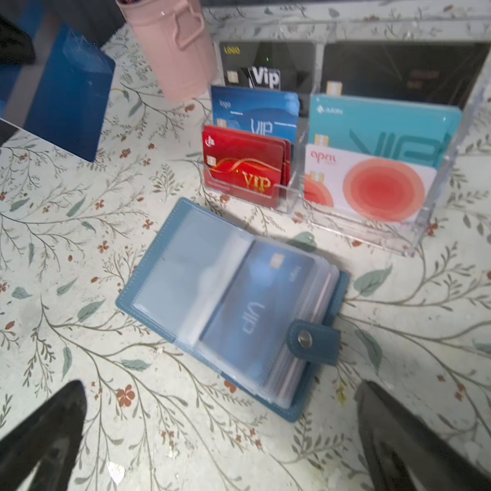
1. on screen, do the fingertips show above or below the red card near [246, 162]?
In the camera image, the fingertips are below the red card near [246, 162].
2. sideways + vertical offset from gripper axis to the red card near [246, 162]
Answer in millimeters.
Move the gripper 25 millimeters right and 33 millimeters up.
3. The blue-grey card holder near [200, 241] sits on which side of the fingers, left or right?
I'm going with left.
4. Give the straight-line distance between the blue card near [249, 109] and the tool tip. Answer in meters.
The blue card near [249, 109] is 0.216 meters away.
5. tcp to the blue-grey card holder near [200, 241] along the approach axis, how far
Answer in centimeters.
14.6 centimeters in the pointing direction.
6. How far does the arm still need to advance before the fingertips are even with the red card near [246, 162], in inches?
Roughly 7.6 inches.
